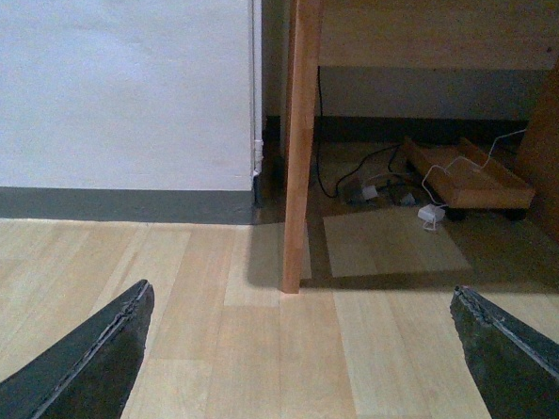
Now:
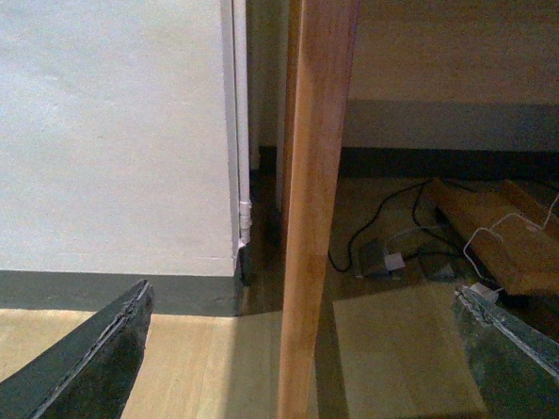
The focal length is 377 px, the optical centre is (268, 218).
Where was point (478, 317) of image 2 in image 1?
on the gripper
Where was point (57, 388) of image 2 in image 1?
on the gripper
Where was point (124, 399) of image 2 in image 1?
on the gripper
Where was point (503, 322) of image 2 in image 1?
on the gripper
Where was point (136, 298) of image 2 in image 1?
on the gripper
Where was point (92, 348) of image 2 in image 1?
on the gripper
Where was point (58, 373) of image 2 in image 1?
on the gripper
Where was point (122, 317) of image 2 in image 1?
on the gripper
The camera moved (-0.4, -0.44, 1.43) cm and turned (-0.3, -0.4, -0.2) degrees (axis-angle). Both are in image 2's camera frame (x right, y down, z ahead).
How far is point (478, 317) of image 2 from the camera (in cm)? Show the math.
Same point in image 1: it moves with the camera, so can't triangulate
Depth ~ 9.0 cm
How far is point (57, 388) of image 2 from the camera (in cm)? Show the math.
Same point in image 1: it moves with the camera, so can't triangulate
Depth ~ 6.4 cm
